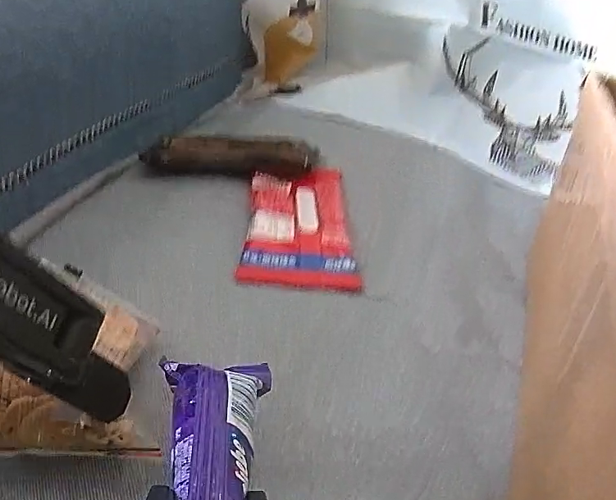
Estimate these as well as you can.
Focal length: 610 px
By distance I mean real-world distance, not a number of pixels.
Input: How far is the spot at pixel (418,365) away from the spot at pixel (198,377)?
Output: Approx. 16.9 cm
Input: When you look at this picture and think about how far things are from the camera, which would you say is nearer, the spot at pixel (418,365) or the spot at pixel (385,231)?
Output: The spot at pixel (418,365)
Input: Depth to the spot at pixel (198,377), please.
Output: Approx. 13.8 cm
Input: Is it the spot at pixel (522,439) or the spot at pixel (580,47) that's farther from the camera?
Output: The spot at pixel (580,47)
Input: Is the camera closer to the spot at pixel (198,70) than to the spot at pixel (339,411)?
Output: No
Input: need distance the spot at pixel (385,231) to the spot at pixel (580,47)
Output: Approx. 36.9 cm
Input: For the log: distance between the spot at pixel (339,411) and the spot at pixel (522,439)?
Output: Approx. 8.1 cm
